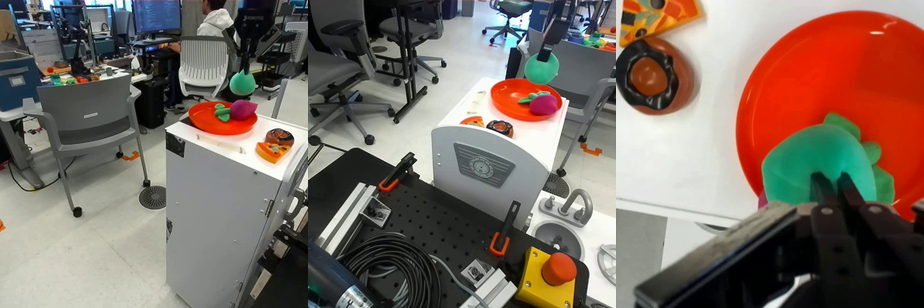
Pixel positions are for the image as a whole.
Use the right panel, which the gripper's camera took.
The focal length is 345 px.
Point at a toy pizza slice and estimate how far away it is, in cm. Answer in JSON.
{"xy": [658, 12], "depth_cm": 25.5}
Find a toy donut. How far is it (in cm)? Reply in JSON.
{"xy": [653, 77], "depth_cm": 26.0}
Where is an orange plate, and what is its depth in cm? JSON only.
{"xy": [872, 66], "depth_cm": 27.5}
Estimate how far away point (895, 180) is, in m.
0.295
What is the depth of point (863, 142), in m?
0.288
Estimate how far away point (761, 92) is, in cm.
28.0
